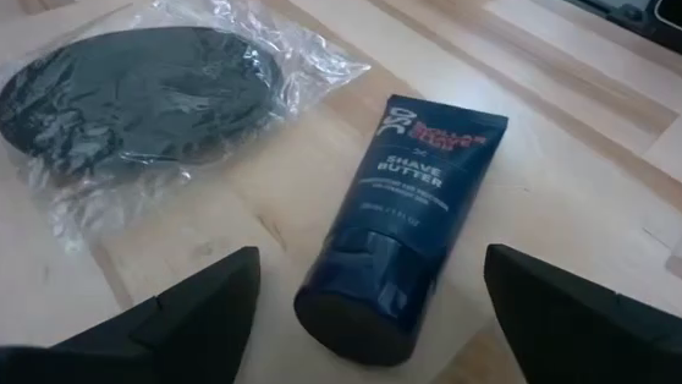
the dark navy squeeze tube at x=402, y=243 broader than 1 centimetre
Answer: Yes
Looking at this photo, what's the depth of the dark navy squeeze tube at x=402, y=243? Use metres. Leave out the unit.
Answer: 0.096
